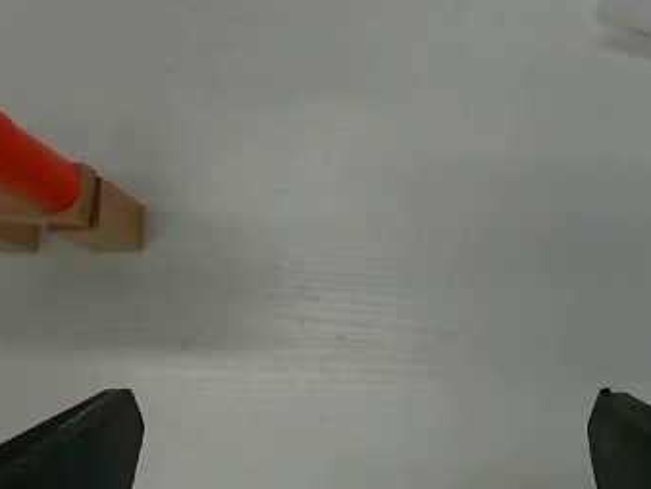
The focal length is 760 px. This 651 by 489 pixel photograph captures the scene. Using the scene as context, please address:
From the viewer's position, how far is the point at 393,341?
13.87 inches

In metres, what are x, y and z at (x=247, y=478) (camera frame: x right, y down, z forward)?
(-0.036, 0.109, 0.349)

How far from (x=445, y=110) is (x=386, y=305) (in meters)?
0.099

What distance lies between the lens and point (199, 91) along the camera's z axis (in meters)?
0.392

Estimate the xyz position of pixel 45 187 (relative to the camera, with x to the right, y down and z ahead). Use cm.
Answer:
(-10.8, -2.2, 30.0)

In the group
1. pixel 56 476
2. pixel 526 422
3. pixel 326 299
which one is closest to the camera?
pixel 56 476

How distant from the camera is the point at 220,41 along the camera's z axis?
1.297 feet

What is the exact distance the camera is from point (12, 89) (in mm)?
407

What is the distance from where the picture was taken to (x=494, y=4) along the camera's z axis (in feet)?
1.242

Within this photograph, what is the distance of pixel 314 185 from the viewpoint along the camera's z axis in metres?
0.373

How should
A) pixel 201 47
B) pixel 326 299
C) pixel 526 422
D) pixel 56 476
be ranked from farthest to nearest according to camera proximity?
pixel 201 47
pixel 326 299
pixel 526 422
pixel 56 476

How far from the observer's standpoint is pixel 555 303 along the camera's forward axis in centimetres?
34.5

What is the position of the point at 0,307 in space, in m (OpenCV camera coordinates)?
(-0.162, 0.032, 0.384)

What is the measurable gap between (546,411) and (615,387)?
3.3 cm

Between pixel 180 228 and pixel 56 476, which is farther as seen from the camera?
pixel 180 228

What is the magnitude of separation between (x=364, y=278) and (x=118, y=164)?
138mm

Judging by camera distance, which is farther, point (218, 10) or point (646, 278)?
point (218, 10)

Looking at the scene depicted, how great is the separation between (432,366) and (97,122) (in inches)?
8.23

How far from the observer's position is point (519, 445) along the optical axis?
13.18 inches

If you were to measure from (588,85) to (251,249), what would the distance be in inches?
7.08

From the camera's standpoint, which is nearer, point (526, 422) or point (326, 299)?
point (526, 422)

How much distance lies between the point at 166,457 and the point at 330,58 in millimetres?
210

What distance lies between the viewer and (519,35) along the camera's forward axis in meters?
0.374
